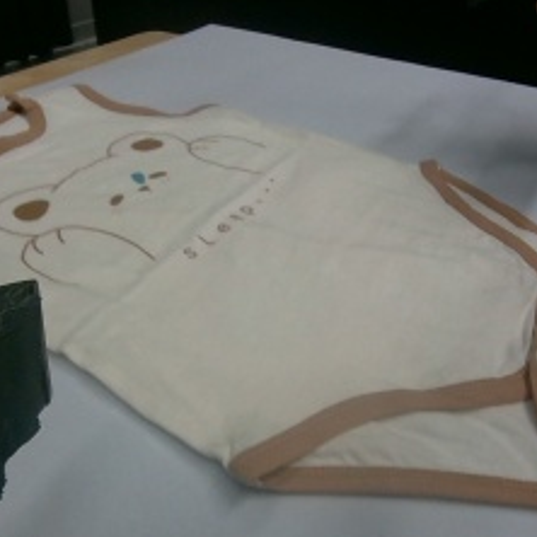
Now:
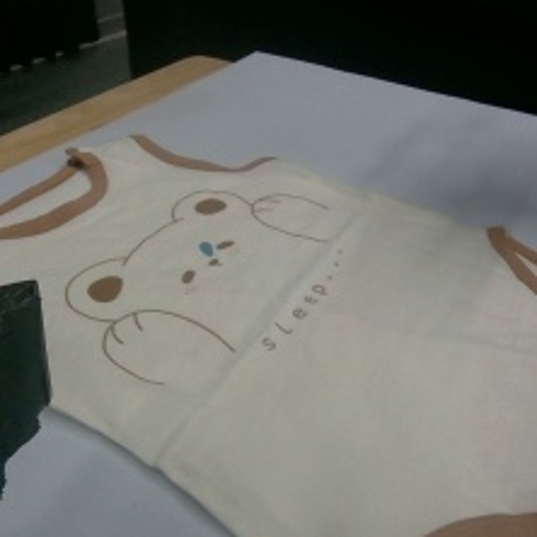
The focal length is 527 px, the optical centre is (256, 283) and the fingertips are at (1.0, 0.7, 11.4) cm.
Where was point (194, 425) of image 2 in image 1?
[103, 317]
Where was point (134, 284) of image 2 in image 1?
[61, 206]
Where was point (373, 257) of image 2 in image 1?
[304, 185]
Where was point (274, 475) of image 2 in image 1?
[179, 357]
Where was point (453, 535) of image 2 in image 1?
[355, 407]
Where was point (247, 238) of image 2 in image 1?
[180, 169]
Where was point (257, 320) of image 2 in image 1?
[181, 234]
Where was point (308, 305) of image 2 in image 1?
[233, 222]
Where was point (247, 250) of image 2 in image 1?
[179, 179]
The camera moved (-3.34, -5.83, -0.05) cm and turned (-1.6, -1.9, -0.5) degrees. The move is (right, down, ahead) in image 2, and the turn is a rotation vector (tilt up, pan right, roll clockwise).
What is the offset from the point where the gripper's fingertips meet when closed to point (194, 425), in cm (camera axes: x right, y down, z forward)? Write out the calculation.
Match in image 1: (103, 317)
Lens distortion: small
With the camera's turn undone = (103, 317) rotated by (1.6, 1.9, 0.5) degrees = (122, 301)
Parallax in y = 301 - 425 = -124 px
Pixels from centre = 301 - 283 = 18 px
Depth = (focal length × move down - pixels from centre × move ahead) / parallax = (527 × (-5.83) - 18 × (-0.05)) / (-124) = (-3072.41 - (-0.9)) / (-124) = -3071.51 / (-124) = 24.8 cm
Right of the camera = (x - centre x) × depth / focal length = (194 - 256) × 24.8 / 527 = -2.9 cm
Down from the camera = (y - centre y) × depth / focal length = (425 - 283) × 24.8 / 527 = 6.7 cm
Offset = (right, down, depth) - fingertips = (-2.9, 6.7, 24.8) - (1.0, 0.7, 11.4) = (-3.9, 6.0, 13.4) cm
Would closing now pinch that exact spot? no
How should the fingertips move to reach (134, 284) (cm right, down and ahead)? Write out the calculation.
Match in image 1: (61, 206)
Lens distortion: small
With the camera's turn undone = (61, 206) rotated by (1.6, 1.9, 0.5) degrees = (81, 190)
Parallax in y = 190 - 284 = -94 px
Pixels from centre = 190 - 283 = -93 px
Depth = (focal length × move down - pixels from centre × move ahead) / parallax = (527 × (-5.83) - (-93) × (-0.05)) / (-94) = (-3072.41 - 4.65) / (-94) = -3077.06 / (-94) = 32.7 cm
Right of the camera = (x - centre x) × depth / focal length = (134 - 256) × 32.7 / 527 = -7.6 cm
Down from the camera = (y - centre y) × depth / focal length = (284 - 283) × 32.7 / 527 = 0.1 cm
Offset = (right, down, depth) - fingertips = (-7.6, 0.1, 32.7) - (1.0, 0.7, 11.4) = (-8.6, -0.6, 21.3) cm
Would closing now pinch that exact spot? no
